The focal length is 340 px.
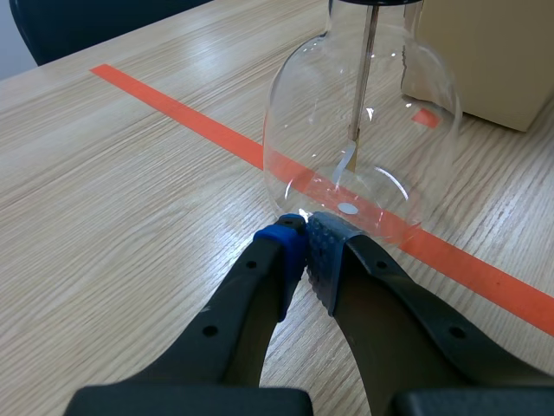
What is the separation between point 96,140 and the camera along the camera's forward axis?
272 mm

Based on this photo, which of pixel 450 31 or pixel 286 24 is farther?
pixel 286 24

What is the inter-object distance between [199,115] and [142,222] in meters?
0.12

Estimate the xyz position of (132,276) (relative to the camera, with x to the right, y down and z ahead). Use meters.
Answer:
(-0.080, 0.033, 0.183)

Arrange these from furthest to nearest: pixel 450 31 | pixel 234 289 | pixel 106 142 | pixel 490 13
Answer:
1. pixel 106 142
2. pixel 450 31
3. pixel 490 13
4. pixel 234 289

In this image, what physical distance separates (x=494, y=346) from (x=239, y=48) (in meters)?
0.38

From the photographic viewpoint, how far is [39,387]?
0.15 meters

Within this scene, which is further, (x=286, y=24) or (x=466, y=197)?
(x=286, y=24)

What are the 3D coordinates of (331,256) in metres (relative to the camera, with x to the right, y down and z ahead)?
(0.019, 0.016, 0.126)

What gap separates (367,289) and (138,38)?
1.449 ft

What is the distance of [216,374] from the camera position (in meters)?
0.07

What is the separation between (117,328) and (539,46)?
11.37 inches

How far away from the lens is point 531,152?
22.8 centimetres

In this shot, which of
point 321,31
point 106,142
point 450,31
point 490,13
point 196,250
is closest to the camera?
point 196,250

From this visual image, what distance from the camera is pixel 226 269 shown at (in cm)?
18.2

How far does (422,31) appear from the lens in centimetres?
24.6

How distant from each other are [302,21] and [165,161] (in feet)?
0.94

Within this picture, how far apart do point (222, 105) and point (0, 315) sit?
0.698 feet

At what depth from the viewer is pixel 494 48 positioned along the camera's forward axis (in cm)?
22.2

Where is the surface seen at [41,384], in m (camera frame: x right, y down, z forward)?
(-0.104, 0.074, 0.148)

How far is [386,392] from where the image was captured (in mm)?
99

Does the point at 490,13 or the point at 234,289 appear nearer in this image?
the point at 234,289

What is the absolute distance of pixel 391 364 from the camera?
9.6 centimetres
